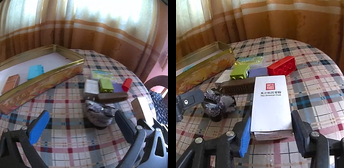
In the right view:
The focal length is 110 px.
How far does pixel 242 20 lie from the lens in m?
0.56

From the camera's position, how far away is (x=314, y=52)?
0.27m

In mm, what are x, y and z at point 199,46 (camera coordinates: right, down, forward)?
(-595, -358, 896)

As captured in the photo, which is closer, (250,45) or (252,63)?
(252,63)

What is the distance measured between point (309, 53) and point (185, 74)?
1.102 ft

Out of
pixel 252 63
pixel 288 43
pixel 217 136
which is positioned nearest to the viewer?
pixel 217 136

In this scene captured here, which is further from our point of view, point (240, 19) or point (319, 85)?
point (240, 19)

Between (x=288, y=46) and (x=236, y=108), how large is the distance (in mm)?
266

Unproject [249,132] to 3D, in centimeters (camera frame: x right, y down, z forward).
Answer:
(-1.1, 4.5, 9.6)

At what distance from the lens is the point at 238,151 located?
0.207 feet

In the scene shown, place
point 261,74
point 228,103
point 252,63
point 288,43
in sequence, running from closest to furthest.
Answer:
1. point 228,103
2. point 261,74
3. point 252,63
4. point 288,43

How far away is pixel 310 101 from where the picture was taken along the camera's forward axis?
0.486ft

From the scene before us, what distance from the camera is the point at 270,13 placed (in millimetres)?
450

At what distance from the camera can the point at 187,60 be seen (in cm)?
38.3

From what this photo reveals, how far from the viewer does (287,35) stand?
52.5 cm

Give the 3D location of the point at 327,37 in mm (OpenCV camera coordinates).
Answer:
(321, -231, 424)

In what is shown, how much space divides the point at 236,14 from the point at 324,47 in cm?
53.9

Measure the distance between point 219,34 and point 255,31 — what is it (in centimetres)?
27.6

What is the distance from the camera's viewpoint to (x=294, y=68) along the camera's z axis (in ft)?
0.75

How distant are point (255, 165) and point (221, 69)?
0.870ft

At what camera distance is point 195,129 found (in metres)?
0.15

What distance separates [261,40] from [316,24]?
0.28m

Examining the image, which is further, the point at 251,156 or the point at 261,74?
the point at 261,74
